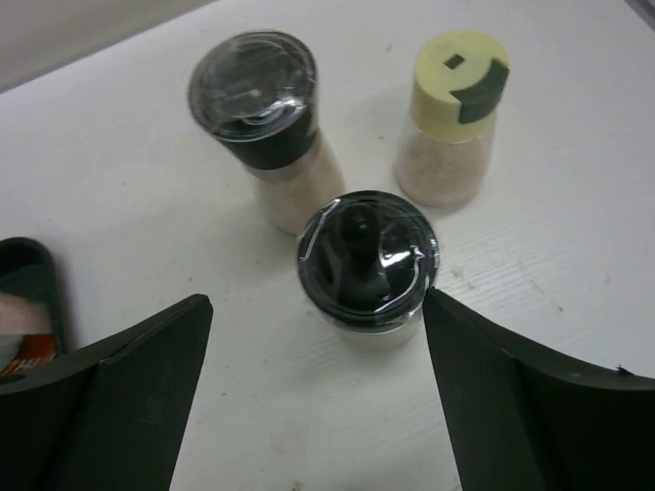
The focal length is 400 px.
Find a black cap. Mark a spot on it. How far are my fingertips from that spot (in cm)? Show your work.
Where the fingertips would meet: pixel (315, 301), depth ≈ 14.9 cm
Black cap: pixel (369, 248), depth ≈ 15.8 cm
Forward = object depth - fingertip depth = 15.8 - 14.9 = 0.9 cm
Right of the fingertips ≈ 2.1 cm
Down from the fingertips ≈ -2.0 cm
Distance = sqrt(forward^2 + right^2 + down^2) = sqrt(0.9^2 + 2.1^2 + (-2.0)^2) = 3.0 cm
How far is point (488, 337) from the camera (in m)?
0.096
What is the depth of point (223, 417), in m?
0.266
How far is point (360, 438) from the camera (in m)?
0.250
